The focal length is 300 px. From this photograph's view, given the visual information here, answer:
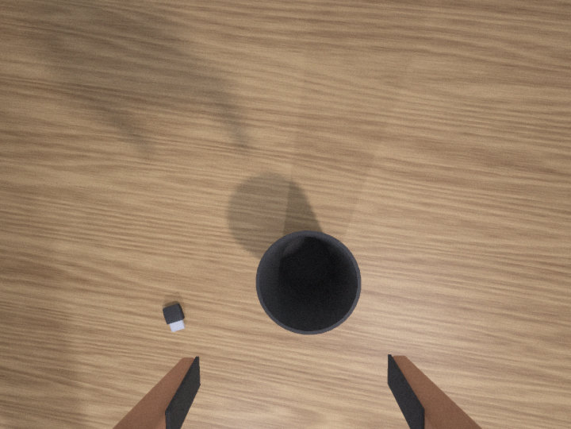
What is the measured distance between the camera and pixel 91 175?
0.344 m

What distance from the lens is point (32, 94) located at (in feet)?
1.128

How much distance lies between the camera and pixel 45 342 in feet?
1.173

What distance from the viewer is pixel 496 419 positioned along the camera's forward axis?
33.1 centimetres

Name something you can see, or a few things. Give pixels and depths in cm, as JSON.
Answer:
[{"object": "plug", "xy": [174, 317], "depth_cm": 34.0}, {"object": "cup", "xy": [308, 282], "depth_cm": 33.2}]

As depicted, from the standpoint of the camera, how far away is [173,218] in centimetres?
34.1

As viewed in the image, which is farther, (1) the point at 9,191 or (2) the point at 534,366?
(1) the point at 9,191

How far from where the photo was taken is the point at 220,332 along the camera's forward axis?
1.131ft

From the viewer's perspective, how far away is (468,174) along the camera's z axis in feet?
1.052

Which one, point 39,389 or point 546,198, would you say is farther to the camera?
point 39,389

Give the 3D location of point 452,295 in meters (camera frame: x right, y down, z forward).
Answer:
(0.181, 0.088, 0.328)

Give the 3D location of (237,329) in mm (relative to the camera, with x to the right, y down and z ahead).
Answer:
(-55, 131, 343)

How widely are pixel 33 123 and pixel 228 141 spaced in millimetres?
227

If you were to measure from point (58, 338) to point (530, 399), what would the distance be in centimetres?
53.9

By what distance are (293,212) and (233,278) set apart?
0.331 ft

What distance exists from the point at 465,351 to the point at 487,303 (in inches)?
2.25

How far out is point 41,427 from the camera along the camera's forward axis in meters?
0.363
